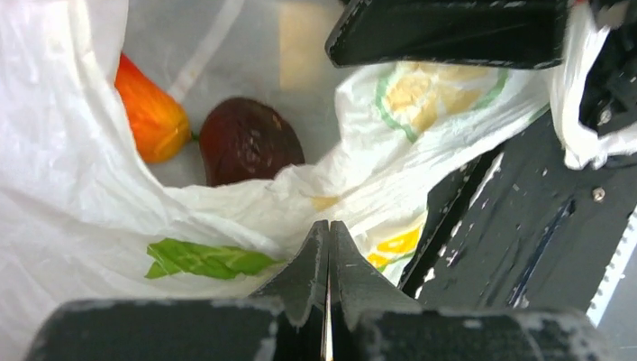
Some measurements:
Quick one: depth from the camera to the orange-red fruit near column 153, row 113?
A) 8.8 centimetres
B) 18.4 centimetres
B
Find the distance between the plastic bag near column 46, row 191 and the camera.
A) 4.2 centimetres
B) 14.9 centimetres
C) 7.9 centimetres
B
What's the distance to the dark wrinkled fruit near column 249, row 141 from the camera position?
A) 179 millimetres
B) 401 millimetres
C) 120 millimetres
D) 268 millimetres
A
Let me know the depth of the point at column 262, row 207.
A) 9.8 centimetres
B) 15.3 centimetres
B
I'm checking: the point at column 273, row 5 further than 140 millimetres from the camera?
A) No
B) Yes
B
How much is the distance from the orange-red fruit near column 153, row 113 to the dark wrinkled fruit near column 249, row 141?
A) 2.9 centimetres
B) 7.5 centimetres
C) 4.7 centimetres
C
